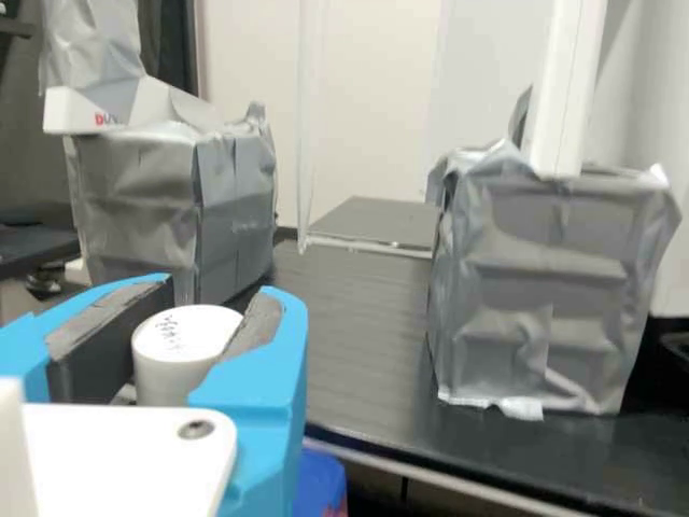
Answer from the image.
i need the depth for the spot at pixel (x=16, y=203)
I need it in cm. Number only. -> 46.8
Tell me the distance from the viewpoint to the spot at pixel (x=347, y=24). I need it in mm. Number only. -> 1002
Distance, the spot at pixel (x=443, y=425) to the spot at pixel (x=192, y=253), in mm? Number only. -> 172
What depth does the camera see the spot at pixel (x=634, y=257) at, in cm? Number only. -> 20.4
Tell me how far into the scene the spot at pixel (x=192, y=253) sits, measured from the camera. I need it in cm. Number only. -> 28.2
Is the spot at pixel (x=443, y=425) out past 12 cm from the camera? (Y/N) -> Y
